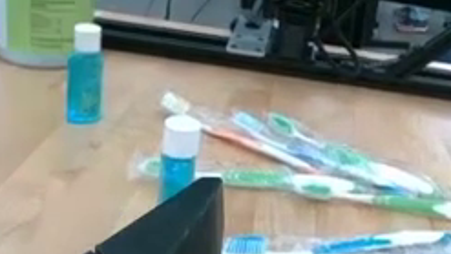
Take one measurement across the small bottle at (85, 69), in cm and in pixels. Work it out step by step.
Physical size ≈ 9.2 cm
Opposite edges: (85, 24), (85, 123)
Size in the image = 123 − 24 = 99 px
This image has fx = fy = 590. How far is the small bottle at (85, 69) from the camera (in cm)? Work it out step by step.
Distance = focal length × physical size ÷ size in the image = 590 × 9.2 ÷ 99 = 54.8 cm
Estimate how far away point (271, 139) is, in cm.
57.0
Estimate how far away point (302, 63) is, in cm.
76.3
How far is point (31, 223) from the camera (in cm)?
39.6
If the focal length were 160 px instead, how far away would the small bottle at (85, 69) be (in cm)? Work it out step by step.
Distance = focal length × physical size ÷ size in the image = 160 × 9.2 ÷ 99 = 14.9 cm
